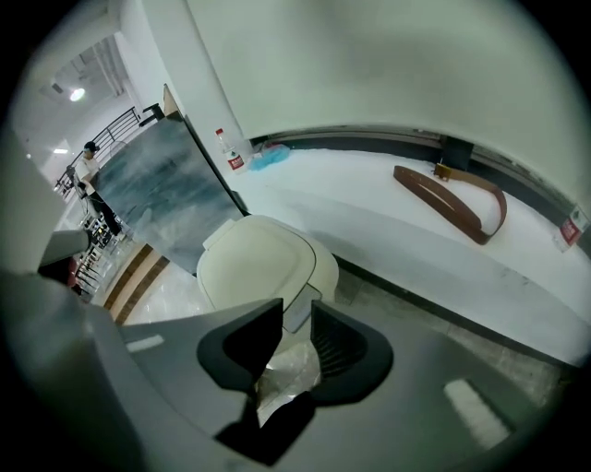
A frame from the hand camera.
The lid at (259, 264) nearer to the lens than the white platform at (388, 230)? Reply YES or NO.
YES
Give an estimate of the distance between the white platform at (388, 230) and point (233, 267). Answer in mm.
Around 317 millimeters.
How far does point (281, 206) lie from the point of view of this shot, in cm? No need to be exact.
Somewhere near 51 centimeters.
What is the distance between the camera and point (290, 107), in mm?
Looks like 378 millimeters.
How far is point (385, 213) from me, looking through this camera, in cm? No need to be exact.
The camera is 25 centimeters from point (385, 213).
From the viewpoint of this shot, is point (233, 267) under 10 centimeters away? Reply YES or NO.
NO
